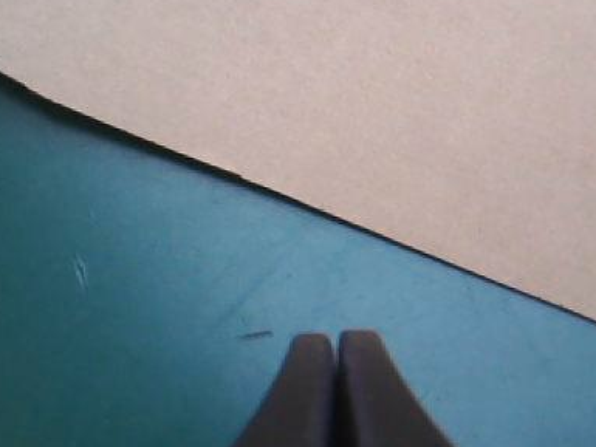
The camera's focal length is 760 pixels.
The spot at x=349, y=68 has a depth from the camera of 0.23 meters.
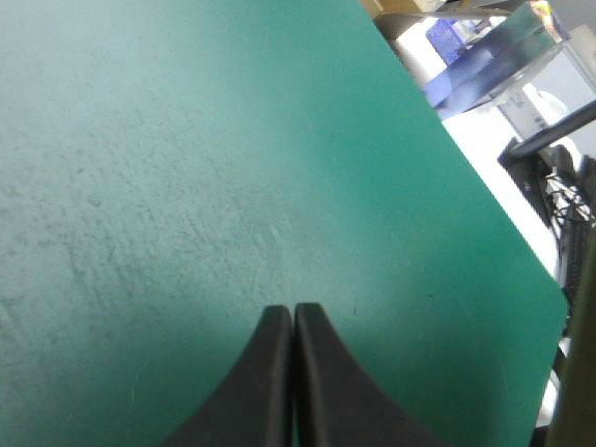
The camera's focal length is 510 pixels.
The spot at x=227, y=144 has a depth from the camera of 0.48 meters.
